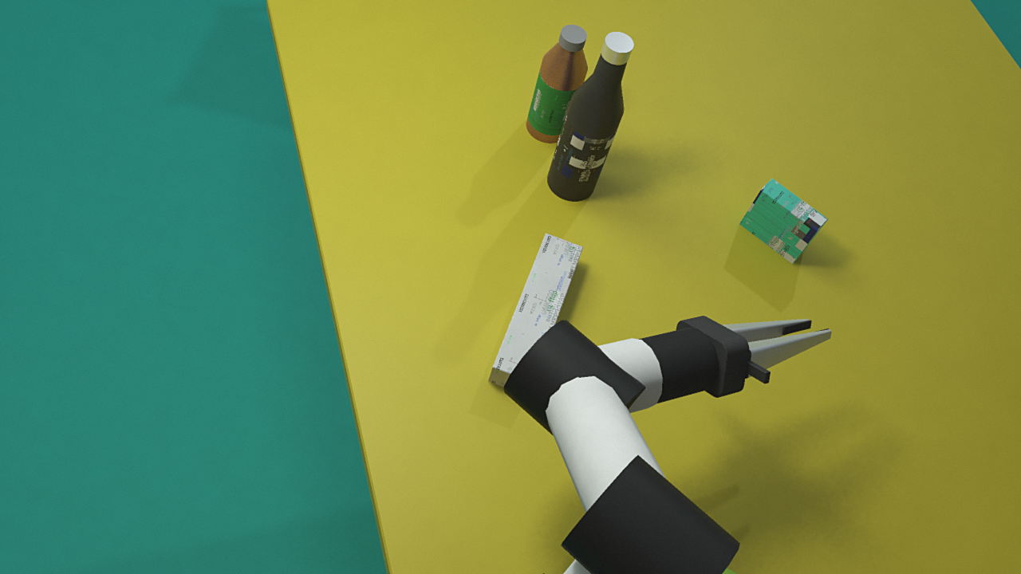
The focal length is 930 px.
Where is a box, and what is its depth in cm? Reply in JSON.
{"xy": [782, 221], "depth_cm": 110.0}
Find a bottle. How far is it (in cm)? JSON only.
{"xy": [557, 84], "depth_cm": 108.6}
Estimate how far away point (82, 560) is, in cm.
165.7
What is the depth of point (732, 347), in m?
0.83
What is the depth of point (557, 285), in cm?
101.9
